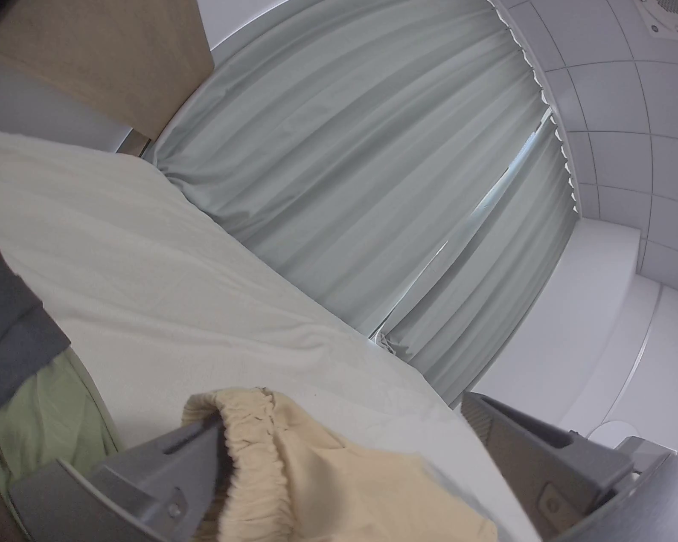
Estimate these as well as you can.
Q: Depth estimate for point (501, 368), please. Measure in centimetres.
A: 161.0 centimetres
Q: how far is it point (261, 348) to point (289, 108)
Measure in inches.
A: 37.2 inches
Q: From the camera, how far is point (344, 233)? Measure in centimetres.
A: 105.1 centimetres
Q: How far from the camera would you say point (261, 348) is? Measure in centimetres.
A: 35.1 centimetres
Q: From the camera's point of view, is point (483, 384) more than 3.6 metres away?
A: No
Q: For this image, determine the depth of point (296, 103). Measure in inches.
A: 32.2 inches
